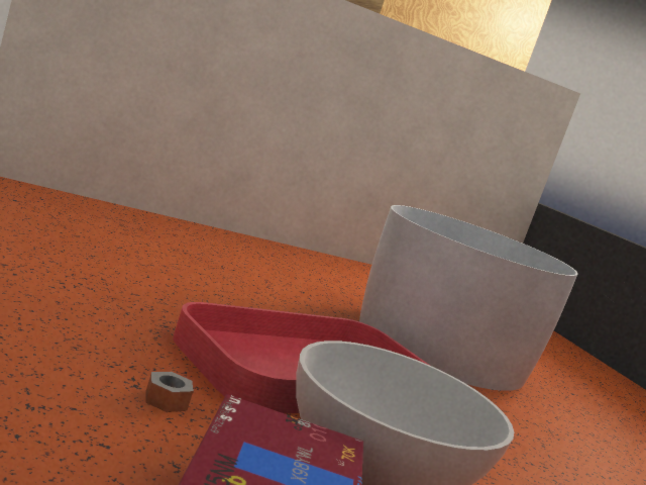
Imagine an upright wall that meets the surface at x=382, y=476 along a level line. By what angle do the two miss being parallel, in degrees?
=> 31
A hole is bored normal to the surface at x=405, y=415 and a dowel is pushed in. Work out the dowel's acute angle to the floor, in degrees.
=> 37
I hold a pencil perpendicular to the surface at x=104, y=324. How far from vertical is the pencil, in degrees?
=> 0
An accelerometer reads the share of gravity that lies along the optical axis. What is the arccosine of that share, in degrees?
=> 79
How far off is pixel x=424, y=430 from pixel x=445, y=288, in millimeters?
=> 199
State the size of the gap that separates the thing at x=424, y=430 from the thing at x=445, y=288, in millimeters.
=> 168
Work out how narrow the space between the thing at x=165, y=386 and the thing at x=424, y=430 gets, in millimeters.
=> 63
